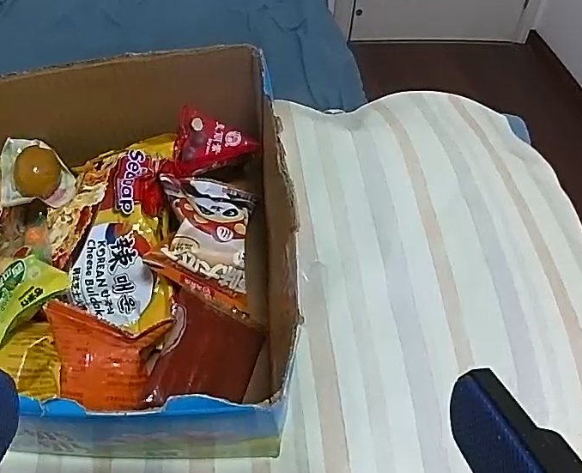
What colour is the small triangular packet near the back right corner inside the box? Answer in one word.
Red
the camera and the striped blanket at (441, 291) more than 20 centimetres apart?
yep
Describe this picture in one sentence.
An open cardboard box full of packaged snacks sits on a striped cloth, with dark gripper fingers visible at the bottom edges.
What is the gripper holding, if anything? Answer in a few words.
Nothing, it is empty.
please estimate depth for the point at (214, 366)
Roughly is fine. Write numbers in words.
thirty-three centimetres
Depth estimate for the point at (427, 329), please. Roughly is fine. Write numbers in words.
thirty-six centimetres
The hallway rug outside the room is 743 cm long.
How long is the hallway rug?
The hallway rug is 743 cm long.
